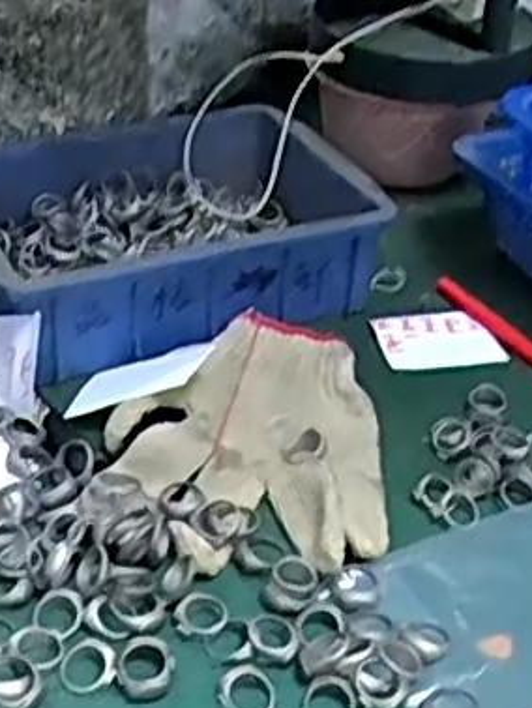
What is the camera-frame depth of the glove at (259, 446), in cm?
58.2
